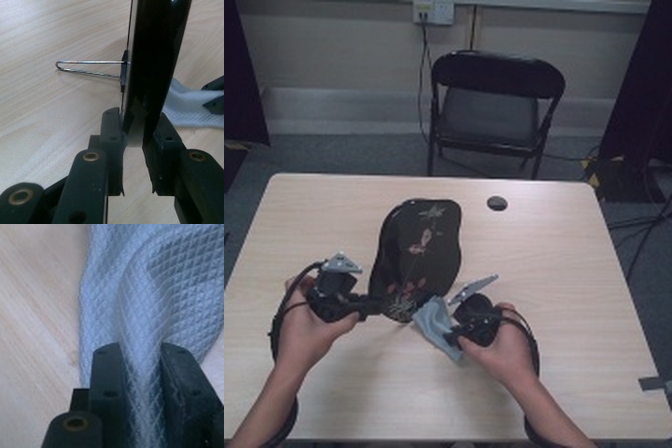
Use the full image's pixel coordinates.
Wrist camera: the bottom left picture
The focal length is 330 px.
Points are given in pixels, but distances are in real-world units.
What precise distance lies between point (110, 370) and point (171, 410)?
0.057 feet

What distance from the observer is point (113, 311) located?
10.2 cm

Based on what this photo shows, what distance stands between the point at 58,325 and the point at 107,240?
4.5 centimetres

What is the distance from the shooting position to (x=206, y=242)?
9.6 cm

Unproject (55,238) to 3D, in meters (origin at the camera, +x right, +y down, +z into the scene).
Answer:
(-0.025, -0.043, 0.149)

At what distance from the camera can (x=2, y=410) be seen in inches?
5.08

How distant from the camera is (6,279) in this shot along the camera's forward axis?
146 millimetres

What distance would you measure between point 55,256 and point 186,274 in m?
0.069

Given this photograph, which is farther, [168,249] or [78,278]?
[78,278]

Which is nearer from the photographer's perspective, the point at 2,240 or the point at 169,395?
the point at 169,395

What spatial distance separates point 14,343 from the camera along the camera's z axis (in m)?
0.137

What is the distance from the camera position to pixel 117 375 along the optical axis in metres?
0.080

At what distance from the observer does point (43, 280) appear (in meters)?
0.144

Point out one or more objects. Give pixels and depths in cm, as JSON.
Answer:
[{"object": "pale grey waffle-weave cleaning cloth", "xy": [169, 267], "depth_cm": 9.6}]

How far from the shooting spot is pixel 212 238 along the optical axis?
0.096m

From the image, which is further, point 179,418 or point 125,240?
point 125,240

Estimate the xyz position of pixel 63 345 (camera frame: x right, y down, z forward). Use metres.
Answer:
(-0.020, 0.004, 0.134)

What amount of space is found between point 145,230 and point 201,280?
0.075 feet
